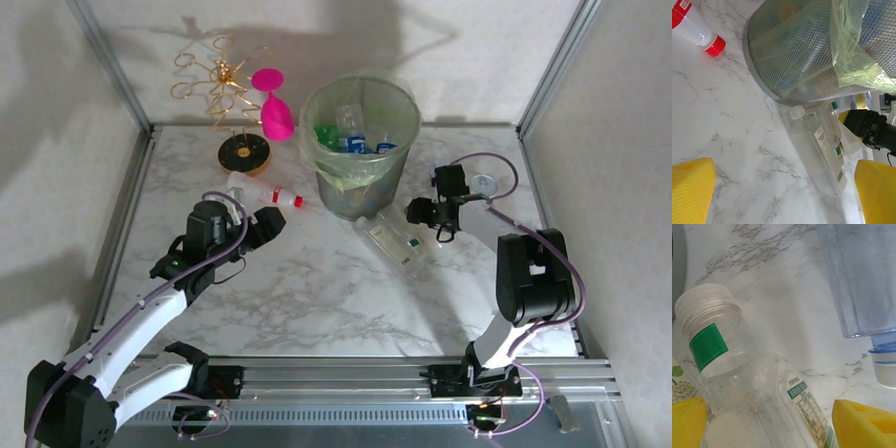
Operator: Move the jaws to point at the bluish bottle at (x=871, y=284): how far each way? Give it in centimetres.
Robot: 6.8 centimetres to the right; 5.3 centimetres up.
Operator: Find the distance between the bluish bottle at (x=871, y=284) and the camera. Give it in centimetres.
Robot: 12.3 centimetres.
